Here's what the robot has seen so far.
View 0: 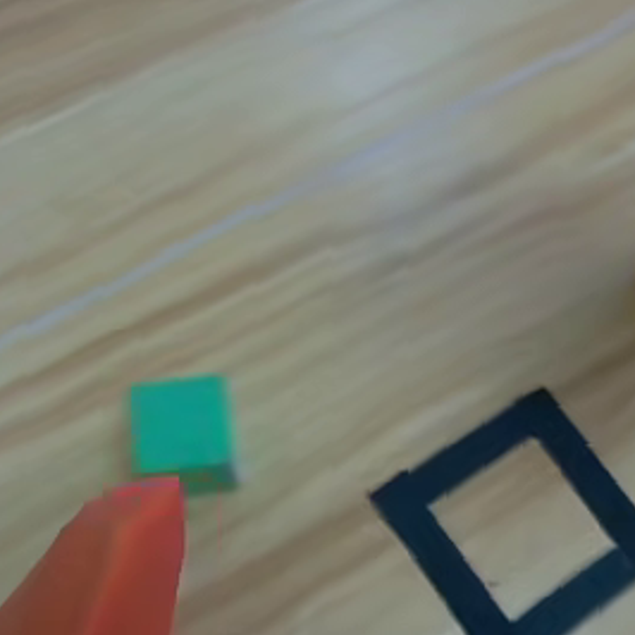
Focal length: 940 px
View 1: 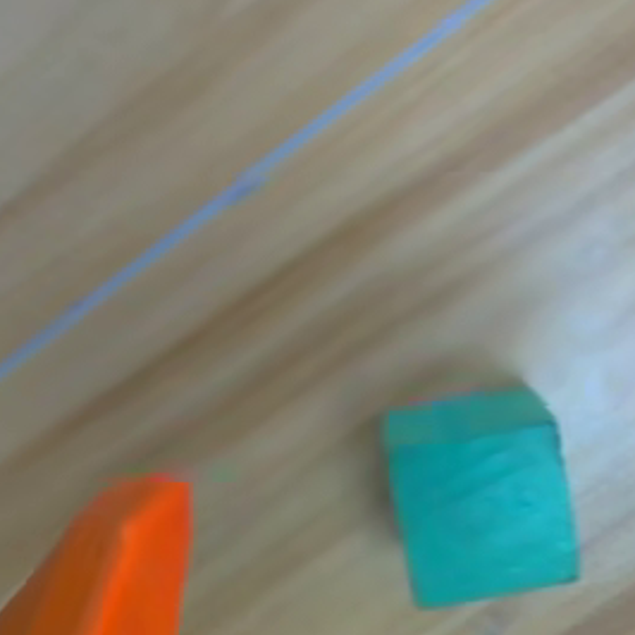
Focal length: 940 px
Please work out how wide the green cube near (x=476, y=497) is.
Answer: 40 millimetres
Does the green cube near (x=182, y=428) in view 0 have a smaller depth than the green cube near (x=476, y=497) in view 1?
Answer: nope
